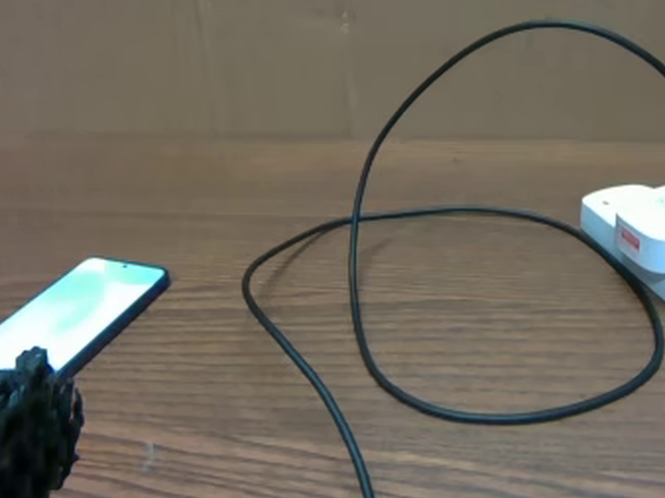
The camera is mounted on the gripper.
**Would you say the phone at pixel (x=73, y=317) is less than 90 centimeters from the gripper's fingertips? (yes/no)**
yes

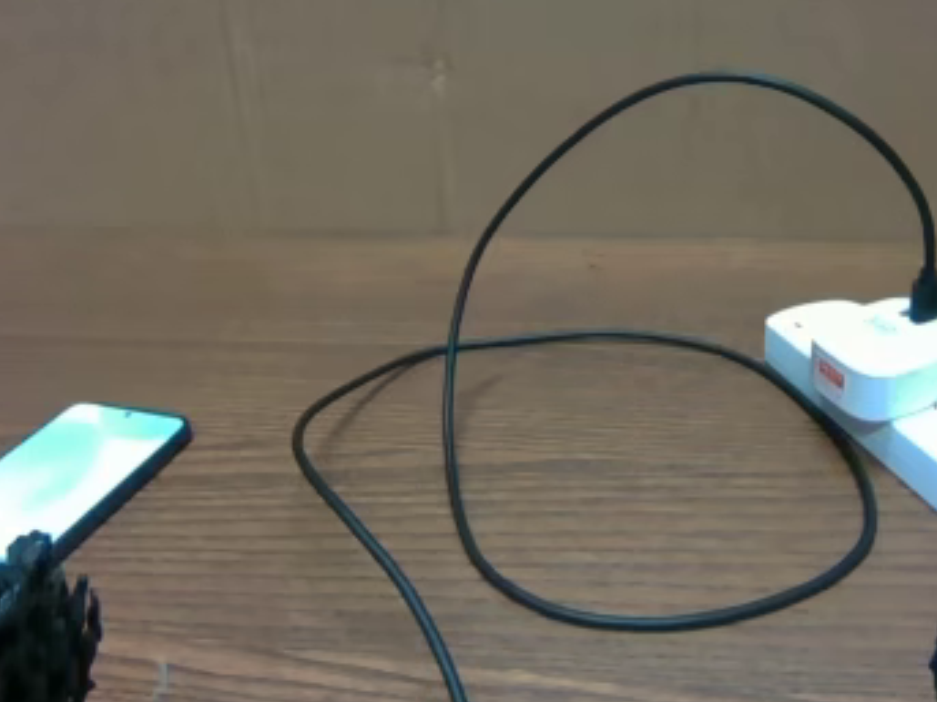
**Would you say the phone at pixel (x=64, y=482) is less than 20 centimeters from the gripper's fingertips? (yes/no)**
no

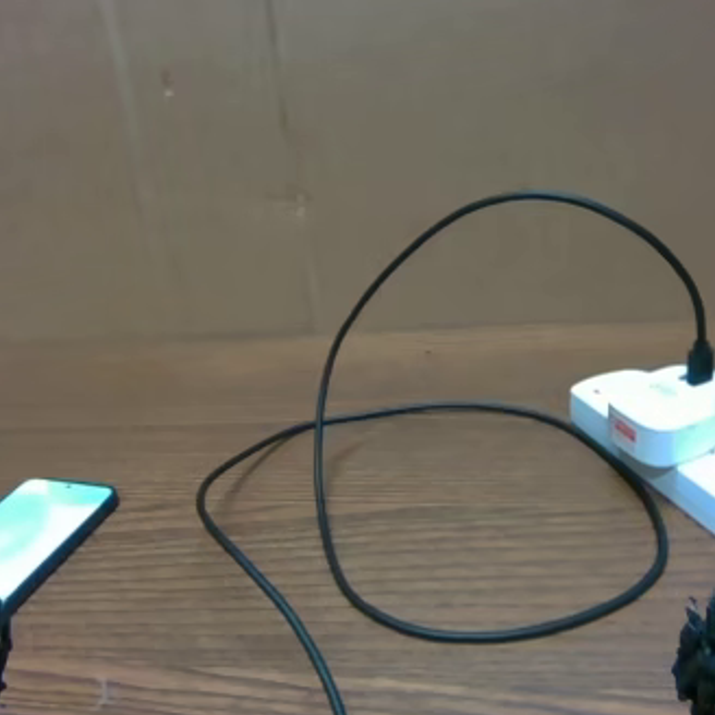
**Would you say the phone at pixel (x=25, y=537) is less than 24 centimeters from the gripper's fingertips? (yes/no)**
no

